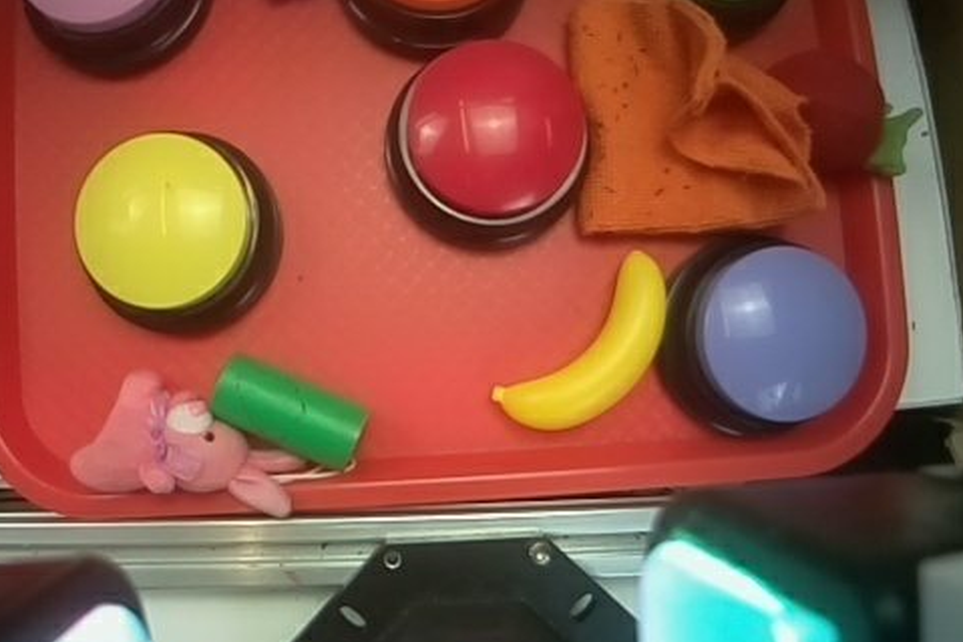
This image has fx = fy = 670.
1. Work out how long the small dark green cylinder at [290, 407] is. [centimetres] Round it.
Approximately 6cm
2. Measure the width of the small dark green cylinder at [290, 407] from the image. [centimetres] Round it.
Approximately 3cm
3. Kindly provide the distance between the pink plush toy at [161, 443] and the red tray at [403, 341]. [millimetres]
Approximately 106mm
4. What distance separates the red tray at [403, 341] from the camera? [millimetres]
Approximately 283mm
